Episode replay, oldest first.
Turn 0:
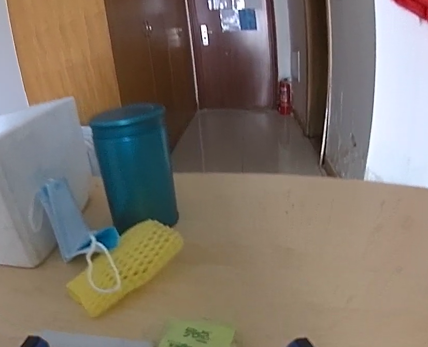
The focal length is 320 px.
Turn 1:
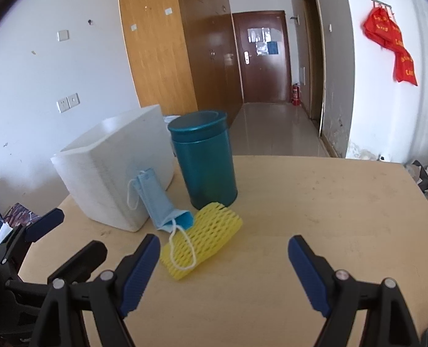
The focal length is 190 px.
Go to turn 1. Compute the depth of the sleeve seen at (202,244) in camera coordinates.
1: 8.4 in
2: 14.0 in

1

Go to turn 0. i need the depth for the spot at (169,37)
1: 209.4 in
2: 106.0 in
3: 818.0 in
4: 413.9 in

2

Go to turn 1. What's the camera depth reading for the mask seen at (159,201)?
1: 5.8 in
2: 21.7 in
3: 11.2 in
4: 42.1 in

3

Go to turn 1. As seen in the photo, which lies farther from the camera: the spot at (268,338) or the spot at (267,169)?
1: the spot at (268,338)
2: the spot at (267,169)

2

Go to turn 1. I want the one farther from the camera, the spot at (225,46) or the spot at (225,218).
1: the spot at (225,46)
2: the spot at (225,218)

1

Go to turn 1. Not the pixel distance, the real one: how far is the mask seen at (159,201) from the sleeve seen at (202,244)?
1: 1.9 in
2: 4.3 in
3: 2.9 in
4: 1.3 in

2

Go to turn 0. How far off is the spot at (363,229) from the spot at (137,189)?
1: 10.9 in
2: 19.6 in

1

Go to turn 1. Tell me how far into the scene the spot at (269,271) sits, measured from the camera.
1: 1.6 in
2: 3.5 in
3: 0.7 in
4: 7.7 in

4

